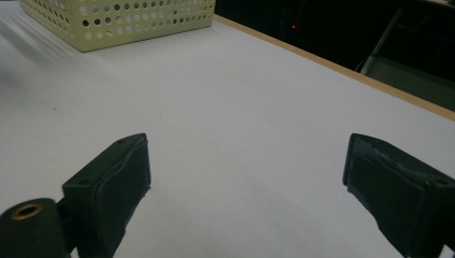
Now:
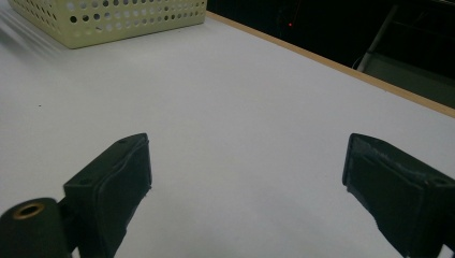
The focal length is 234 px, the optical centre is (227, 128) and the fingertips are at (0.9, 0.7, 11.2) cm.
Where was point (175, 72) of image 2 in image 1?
[184, 76]
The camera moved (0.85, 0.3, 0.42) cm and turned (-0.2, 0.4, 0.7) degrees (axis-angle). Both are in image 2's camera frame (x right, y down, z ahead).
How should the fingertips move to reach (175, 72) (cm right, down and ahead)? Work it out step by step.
Match in image 1: (184, 76)
Lens distortion: small
Without the rotation = (184, 76) rotated by (0.2, -0.4, -0.7) degrees = (182, 76)
Disparity in x = 182 − 175 = 7 px, too small to triangulate
Depth ≈ 30.7 cm
Right of the camera = (x − centre x) × depth ÷ focal length = (175 − 227) × 30.7 ÷ 234 = -6.8 cm
Down from the camera = (y − centre y) × depth ÷ focal length = (72 − 128) × 30.7 ÷ 234 = -7.3 cm
Offset = (right, down, depth) − fingertips = (-6.8, -7.3, 30.7) − (0.9, 0.7, 11.2) = (-7.7, -8.0, 19.5) cm
Between the fingers? no
